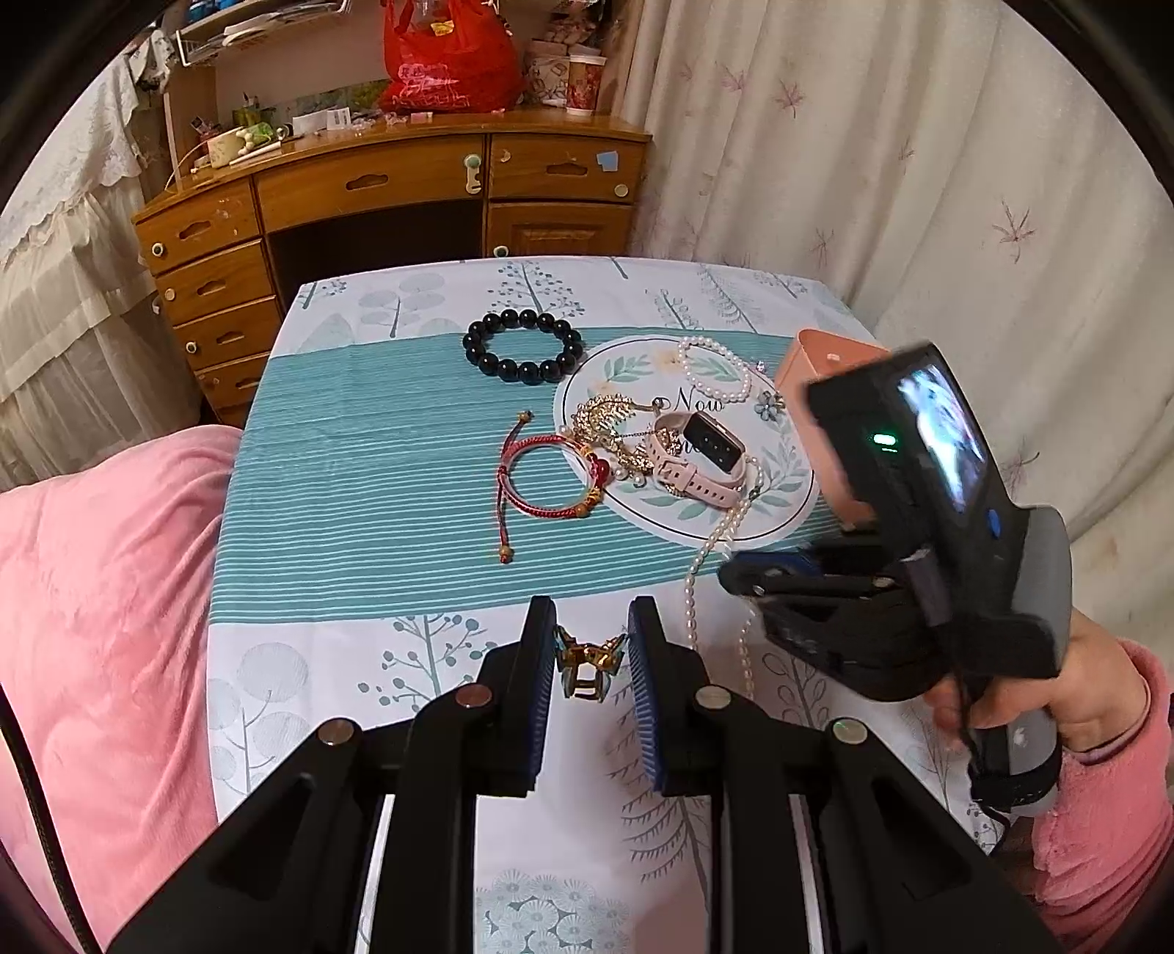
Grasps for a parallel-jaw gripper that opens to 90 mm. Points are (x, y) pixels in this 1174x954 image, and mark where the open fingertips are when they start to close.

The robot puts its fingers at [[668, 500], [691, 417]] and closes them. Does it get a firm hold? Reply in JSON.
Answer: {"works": true}

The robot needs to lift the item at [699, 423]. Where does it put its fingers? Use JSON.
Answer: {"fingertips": [[637, 430], [753, 489]]}

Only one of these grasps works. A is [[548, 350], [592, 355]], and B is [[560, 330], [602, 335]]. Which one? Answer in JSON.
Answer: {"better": "A", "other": "finger_hits_object"}

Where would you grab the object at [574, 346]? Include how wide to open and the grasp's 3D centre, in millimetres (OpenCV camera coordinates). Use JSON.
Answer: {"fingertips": [[451, 346], [497, 346]], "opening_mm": 38, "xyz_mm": [-87, -119, 337]}

